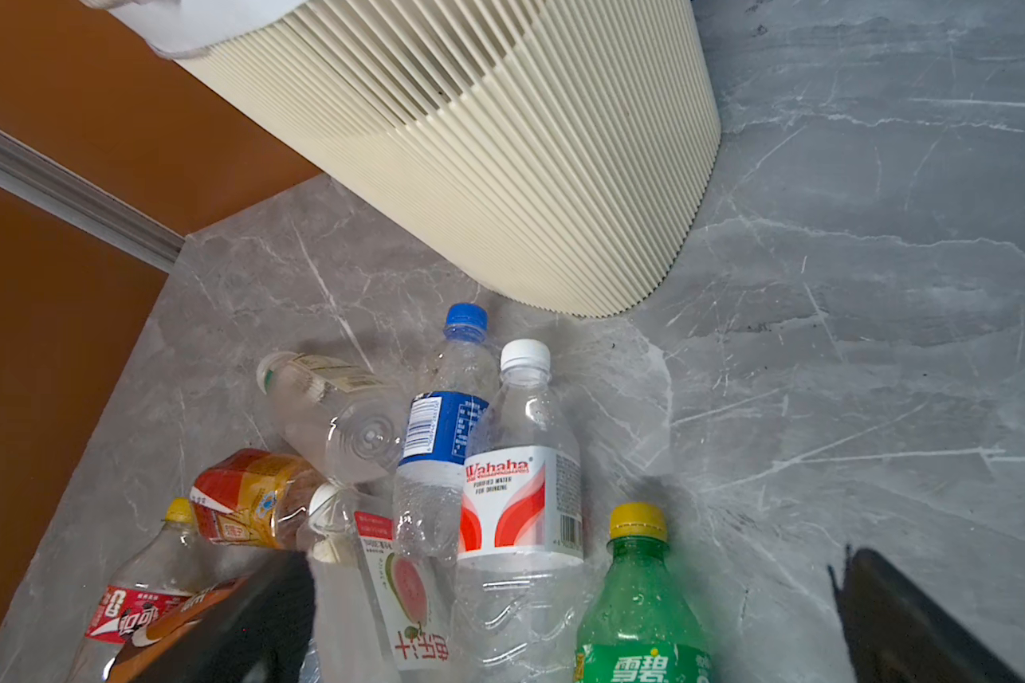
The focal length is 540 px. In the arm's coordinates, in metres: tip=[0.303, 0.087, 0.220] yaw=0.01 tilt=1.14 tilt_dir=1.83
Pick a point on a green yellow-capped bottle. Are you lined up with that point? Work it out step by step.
Green yellow-capped bottle: at (642, 669)
Spot straight below the gripper: (784, 634)
Offset right in the image ~ -0.050 m
Offset up in the image ~ -0.012 m
Image right, in the arm's axes = (cos(yaw), sin(yaw)) = (cos(0.01), sin(0.01)) = (1.000, 0.010)
Image up, in the arm's axes = (-sin(yaw), cos(yaw)) = (-0.010, 1.000)
Move = offset right * image right + offset up * image up = -0.050 * (1.000, 0.010) + (-0.012) * (-0.010, 1.000) = (-0.050, -0.013) m
New position = tip + move = (0.303, 0.087) + (-0.050, -0.013) = (0.253, 0.074) m
Length of the move = sqrt((-0.050)**2 + (-0.013)**2) = 0.052 m
Lined up (within 0.02 m)? 0.052 >= 0.02, so no
